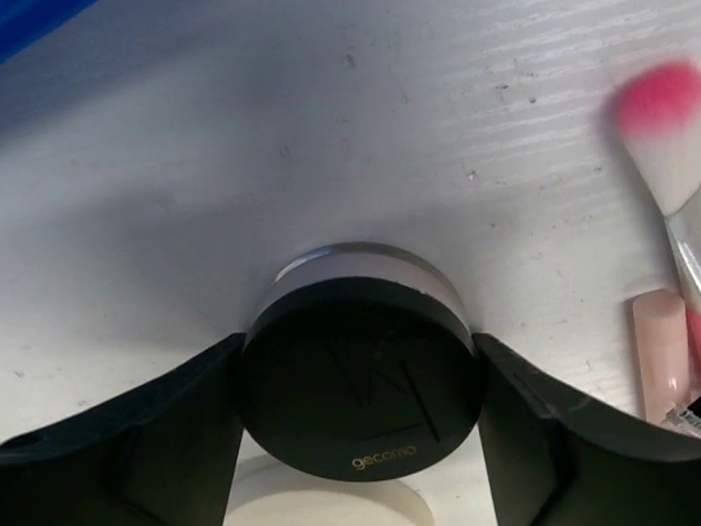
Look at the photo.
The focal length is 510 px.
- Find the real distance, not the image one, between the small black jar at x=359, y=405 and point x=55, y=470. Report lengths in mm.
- 72 millimetres
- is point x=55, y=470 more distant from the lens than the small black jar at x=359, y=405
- no
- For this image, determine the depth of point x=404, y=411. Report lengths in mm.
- 122 millimetres
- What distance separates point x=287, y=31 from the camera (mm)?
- 109 millimetres
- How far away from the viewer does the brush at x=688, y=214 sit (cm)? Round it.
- 12 centimetres
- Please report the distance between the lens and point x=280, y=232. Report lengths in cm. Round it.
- 13 centimetres
